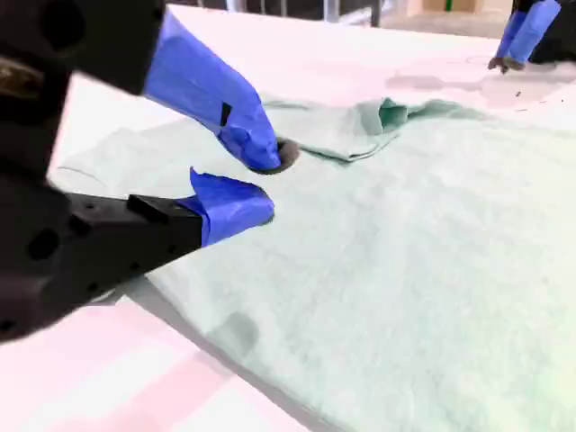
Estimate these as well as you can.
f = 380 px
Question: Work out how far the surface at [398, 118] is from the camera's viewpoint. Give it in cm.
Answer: Its depth is about 29.5 cm.

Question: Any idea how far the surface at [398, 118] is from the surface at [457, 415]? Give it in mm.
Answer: That's roughly 228 mm.

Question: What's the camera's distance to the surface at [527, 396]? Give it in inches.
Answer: 4.9 in, roughly.

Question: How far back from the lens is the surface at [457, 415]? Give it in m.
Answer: 0.121 m or so.

